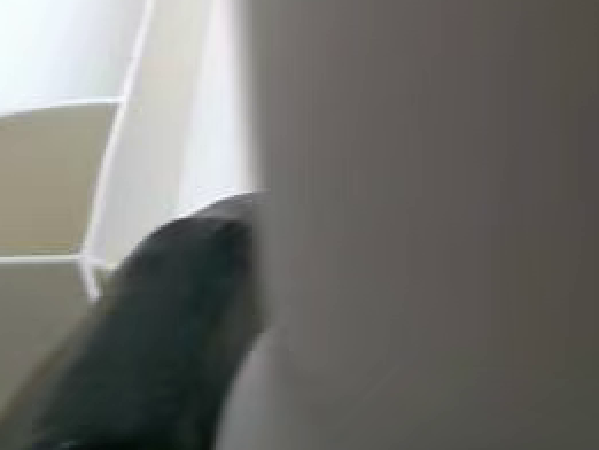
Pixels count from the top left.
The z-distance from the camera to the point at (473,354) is 62 mm.
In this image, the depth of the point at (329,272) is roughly 65 mm.
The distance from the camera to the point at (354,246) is 63 mm.
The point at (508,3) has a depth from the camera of 49 mm.
